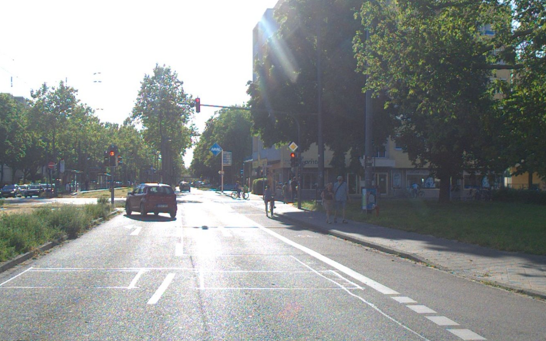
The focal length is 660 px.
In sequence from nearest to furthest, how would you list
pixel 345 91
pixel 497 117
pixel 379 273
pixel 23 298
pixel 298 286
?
pixel 23 298
pixel 298 286
pixel 379 273
pixel 497 117
pixel 345 91

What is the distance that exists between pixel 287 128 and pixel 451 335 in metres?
38.2

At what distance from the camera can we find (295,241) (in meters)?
18.2

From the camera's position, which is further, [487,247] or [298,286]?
[487,247]

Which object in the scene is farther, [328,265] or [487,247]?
[487,247]

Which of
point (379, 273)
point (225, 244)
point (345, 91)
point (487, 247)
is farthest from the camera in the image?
point (345, 91)

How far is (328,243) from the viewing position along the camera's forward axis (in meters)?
17.7

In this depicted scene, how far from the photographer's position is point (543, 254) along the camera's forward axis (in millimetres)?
13424

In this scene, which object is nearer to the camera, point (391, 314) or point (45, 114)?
point (391, 314)

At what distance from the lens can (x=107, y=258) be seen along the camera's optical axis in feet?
43.0

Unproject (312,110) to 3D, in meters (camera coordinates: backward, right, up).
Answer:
(-41.24, 2.44, 3.55)

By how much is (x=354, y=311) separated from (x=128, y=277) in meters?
4.08

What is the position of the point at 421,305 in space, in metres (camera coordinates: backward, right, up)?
(-8.30, 1.85, -1.61)

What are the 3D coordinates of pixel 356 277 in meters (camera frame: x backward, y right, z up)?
(-10.97, 1.38, -1.68)

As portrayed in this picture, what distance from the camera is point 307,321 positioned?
724 centimetres

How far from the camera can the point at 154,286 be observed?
9.57 meters

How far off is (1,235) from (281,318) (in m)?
8.42

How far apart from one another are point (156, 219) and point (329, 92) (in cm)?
1484

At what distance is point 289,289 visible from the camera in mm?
9532

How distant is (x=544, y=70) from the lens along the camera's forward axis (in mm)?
17683

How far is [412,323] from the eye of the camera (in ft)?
24.0

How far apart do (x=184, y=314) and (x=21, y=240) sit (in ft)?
24.4

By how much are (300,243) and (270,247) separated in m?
1.28
